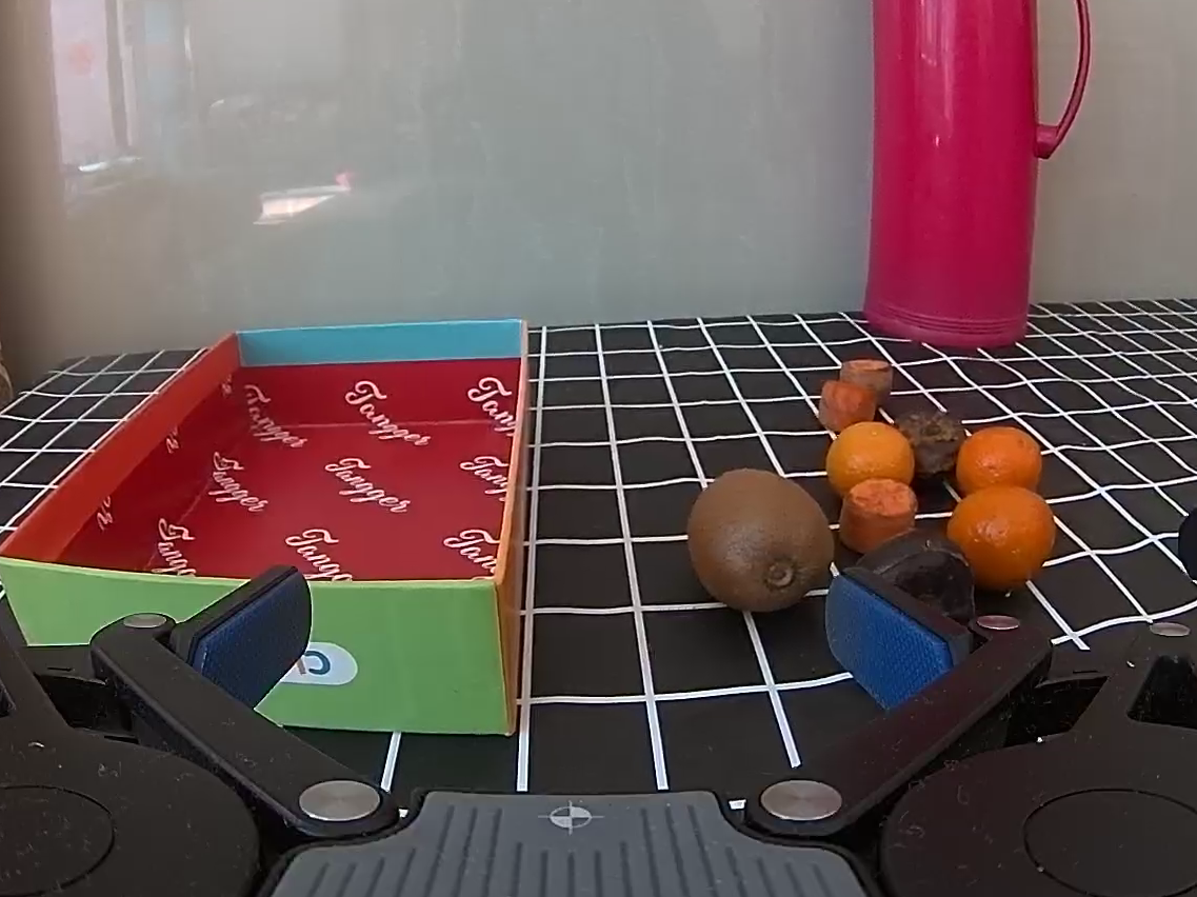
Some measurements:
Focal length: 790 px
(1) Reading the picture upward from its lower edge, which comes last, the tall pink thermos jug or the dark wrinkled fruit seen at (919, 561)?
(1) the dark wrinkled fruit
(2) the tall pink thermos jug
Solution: 2
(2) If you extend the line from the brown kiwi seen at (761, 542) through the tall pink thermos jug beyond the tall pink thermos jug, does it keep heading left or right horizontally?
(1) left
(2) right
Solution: 2
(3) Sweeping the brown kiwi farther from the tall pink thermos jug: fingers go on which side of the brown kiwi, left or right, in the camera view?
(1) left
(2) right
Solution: 2
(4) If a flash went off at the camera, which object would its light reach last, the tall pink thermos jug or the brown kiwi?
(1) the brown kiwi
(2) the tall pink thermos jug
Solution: 2
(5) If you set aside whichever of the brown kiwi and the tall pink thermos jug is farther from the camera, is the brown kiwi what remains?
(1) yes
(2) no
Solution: 1
